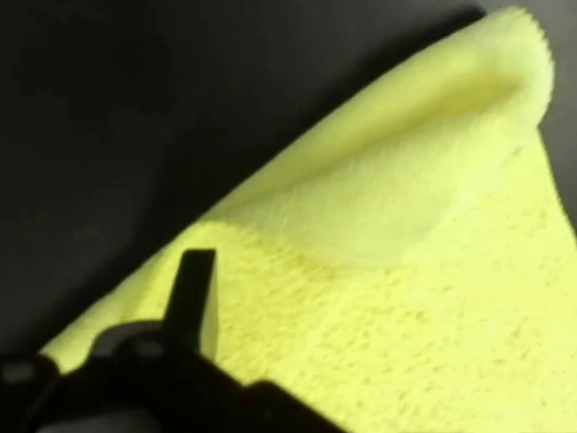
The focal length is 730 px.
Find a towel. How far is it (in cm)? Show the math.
Pixel: (406, 303)
Edges: (62, 333), (570, 226)
Span in the image = √((570 - 62)² + (333 - 226)²) = 519 px
Physical span ≈ 15.7 cm
Depth = focal length × physical span / span in the image = 730 × 15.7 / 519 = 22.1 cm
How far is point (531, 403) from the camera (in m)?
0.243
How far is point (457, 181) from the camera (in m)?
0.201
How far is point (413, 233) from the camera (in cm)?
20.9
